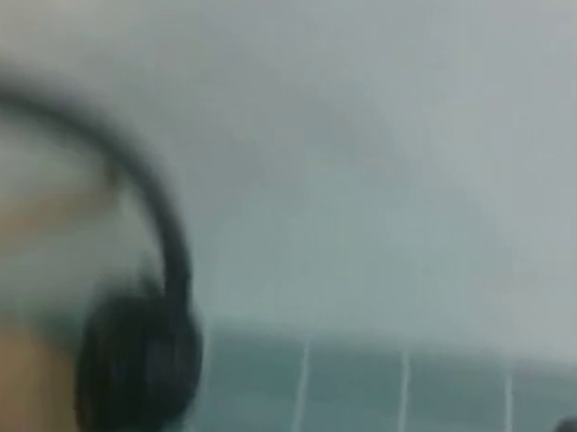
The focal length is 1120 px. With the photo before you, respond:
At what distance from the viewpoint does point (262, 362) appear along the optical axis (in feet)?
1.934

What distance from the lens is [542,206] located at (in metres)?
0.540

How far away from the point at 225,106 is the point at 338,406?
164 mm

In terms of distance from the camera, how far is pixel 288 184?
54.6 centimetres

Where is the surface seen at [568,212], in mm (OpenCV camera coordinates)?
(131, -1, 541)

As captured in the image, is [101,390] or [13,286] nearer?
[101,390]

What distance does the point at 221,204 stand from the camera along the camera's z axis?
556 millimetres

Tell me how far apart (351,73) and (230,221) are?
0.103 m

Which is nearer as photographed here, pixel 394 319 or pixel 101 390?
pixel 101 390

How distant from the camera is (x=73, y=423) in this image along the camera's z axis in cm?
52.2

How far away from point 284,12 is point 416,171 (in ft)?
0.332

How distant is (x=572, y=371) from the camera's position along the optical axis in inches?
23.58

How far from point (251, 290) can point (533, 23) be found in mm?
198

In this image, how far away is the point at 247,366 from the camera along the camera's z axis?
58.6cm

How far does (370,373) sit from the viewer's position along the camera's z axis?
58.8cm

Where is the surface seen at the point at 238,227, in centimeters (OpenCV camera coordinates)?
(-2.5, 0.6, 56.4)

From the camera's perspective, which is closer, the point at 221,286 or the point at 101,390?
the point at 101,390

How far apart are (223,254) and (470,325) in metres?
0.133

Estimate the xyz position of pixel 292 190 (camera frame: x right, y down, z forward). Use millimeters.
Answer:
(2, -13, 547)

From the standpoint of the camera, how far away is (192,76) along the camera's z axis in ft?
1.687

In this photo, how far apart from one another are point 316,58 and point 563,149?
4.69 inches
